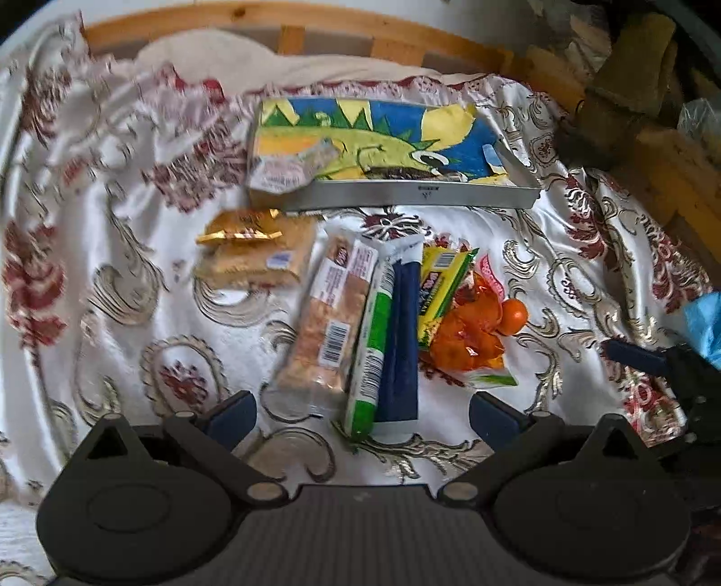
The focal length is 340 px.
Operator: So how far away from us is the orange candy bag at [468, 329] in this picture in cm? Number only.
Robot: 23.2
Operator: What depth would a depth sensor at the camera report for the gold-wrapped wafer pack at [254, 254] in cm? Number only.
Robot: 23.4
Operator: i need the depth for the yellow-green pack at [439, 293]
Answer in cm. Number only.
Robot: 25.1
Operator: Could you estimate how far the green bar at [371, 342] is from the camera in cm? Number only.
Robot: 21.5
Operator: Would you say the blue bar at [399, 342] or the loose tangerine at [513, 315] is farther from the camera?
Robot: loose tangerine
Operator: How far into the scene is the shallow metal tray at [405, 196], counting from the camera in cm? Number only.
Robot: 33.7
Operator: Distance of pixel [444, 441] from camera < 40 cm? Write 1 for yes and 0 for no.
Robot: 1
